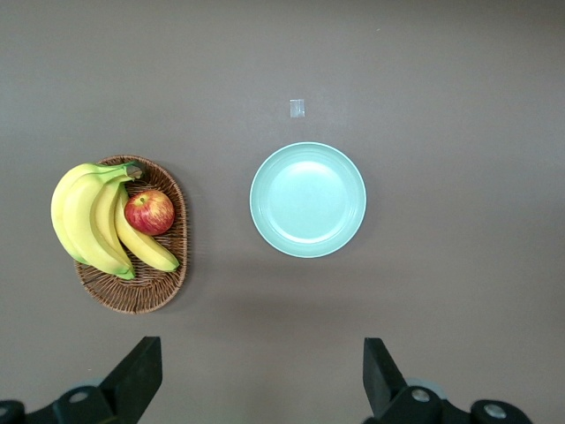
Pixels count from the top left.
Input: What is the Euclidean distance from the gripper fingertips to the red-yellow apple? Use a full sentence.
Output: Distance from the claw tips to the red-yellow apple is estimated at 447 mm.
